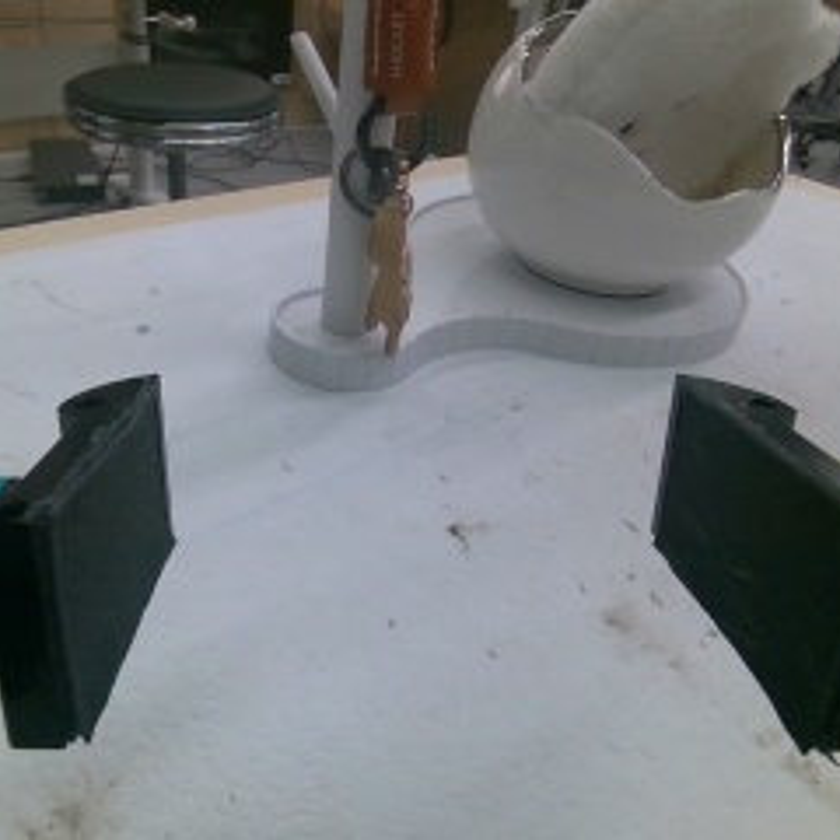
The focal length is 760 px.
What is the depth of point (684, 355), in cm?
32.3
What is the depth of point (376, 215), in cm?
25.4
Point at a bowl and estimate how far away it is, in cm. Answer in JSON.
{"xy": [635, 173], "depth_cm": 28.3}
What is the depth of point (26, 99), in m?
1.715
